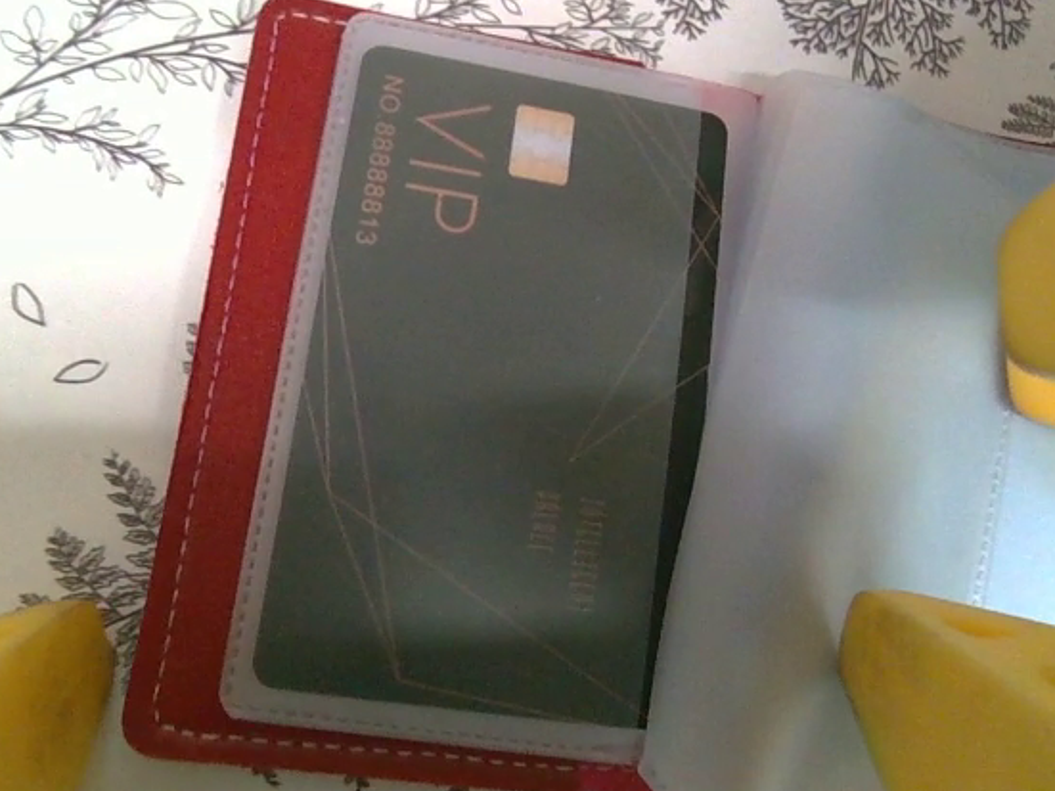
depth of the wallet located at 443,418
Report lengths in centimeters. Round it. Leave out the unit. -> 10
depth of the dark VIP card located at 502,408
Report lengths in centimeters. Round it. Leave out the unit. -> 10
depth of the red card holder located at 175,719
Report lengths in centimeters. Round it. Leave out the unit. -> 9
Tell me how wide the wallet located at 443,418 is. Report lengths in centimeters. Round it. Leave out the unit. -> 7
